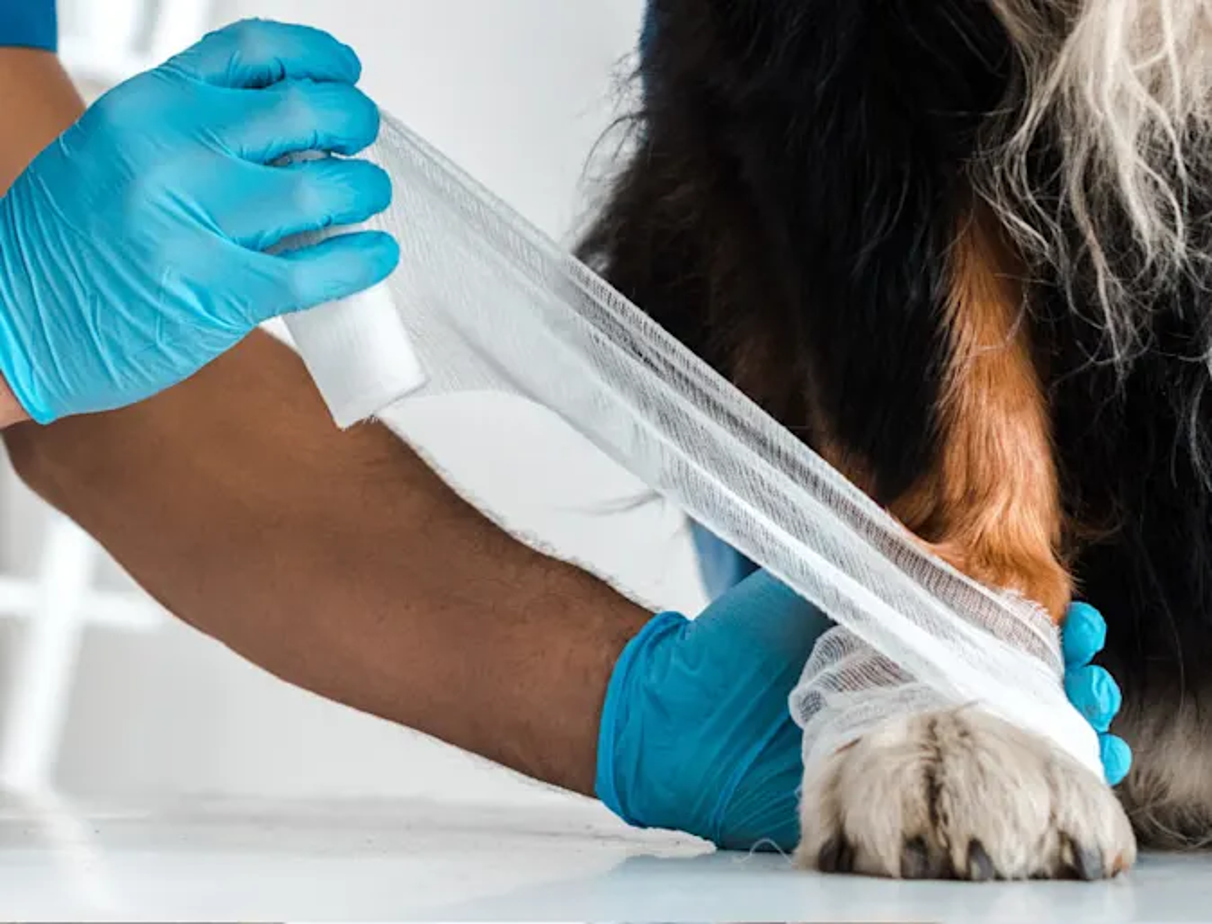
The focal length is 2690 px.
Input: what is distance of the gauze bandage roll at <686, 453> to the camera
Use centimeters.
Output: around 77 cm
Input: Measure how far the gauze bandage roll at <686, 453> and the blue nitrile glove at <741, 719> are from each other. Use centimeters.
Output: around 11 cm
